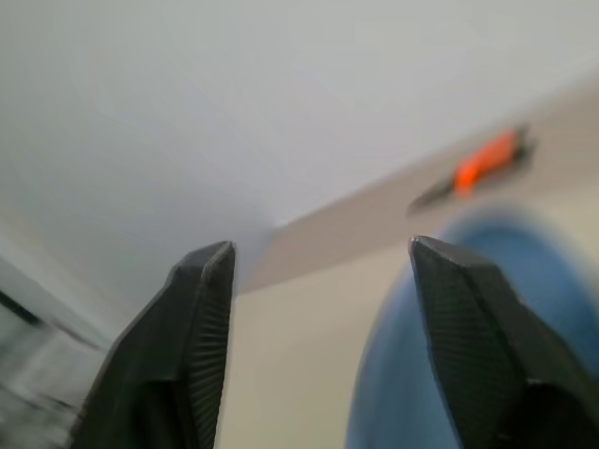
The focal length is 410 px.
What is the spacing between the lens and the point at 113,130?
2.694 feet

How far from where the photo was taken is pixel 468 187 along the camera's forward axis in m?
0.486

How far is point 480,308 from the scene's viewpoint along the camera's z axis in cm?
6.8

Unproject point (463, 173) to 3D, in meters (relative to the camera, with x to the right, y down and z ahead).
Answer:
(0.196, -0.061, 0.501)

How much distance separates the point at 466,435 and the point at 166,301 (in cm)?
5.8

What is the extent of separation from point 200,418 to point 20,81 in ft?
3.256

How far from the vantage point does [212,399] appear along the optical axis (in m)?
0.072

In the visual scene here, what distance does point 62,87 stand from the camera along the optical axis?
2.613 feet

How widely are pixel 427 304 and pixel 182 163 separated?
2.600 feet

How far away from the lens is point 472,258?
80 millimetres

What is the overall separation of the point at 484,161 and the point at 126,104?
64.0 cm

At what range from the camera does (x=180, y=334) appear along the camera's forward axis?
0.062 metres

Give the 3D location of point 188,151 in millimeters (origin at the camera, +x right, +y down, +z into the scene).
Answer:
(-218, -142, 801)

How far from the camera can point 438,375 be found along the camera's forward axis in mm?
85

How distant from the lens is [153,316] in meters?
0.065

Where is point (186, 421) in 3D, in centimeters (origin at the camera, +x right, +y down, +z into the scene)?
(-1.7, 3.0, 6.2)
